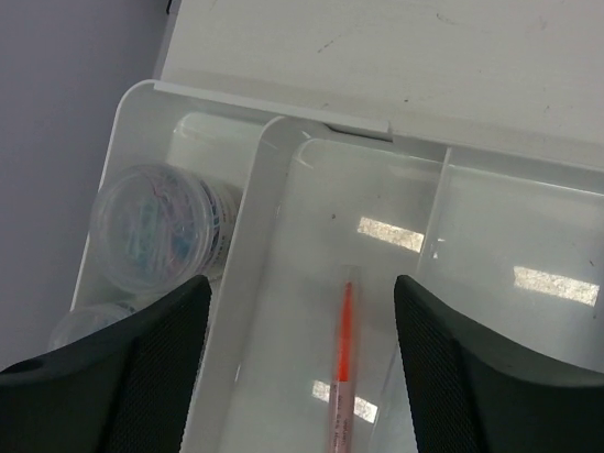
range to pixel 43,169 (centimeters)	26
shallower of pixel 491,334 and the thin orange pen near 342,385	pixel 491,334
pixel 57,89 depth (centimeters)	25
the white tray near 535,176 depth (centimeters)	18
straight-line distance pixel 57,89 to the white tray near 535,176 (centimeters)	26
